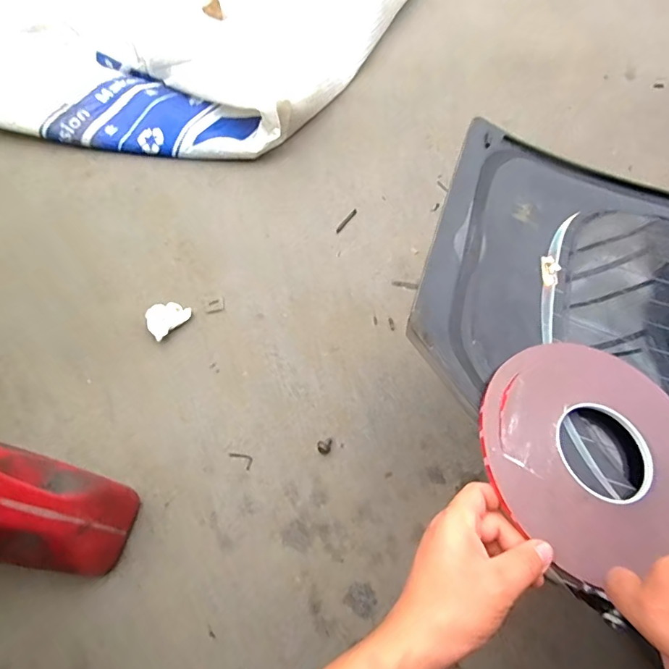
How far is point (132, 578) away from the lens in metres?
0.556

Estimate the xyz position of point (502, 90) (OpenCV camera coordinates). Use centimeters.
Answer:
(36.6, -53.2, 97.6)

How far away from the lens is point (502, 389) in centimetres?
37.5

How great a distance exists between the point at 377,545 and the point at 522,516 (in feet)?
0.945

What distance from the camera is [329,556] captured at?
22.18 inches

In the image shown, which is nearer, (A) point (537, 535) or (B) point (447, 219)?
(A) point (537, 535)

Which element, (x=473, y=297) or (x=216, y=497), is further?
(x=216, y=497)

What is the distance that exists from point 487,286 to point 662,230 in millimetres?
224

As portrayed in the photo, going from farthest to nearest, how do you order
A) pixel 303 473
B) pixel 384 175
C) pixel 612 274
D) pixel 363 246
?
pixel 384 175 > pixel 363 246 > pixel 303 473 > pixel 612 274

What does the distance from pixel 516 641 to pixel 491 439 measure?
330 millimetres

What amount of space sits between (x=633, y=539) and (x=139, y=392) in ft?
2.022

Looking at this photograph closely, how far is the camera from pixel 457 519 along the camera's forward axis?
12.24 inches

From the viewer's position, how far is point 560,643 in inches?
20.21

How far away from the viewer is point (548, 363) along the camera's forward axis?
39.9 centimetres

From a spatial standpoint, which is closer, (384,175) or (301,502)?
(301,502)

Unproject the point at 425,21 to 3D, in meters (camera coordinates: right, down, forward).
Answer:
(0.225, -0.774, 1.110)

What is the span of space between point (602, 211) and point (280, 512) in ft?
1.731

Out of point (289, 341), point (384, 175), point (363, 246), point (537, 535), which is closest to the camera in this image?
point (537, 535)

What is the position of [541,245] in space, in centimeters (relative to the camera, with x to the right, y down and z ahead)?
(21.5, -9.3, 46.5)

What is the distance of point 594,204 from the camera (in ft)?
1.610

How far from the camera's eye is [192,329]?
0.720 metres

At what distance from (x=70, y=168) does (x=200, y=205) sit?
0.296 m

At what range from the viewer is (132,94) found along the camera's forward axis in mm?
937
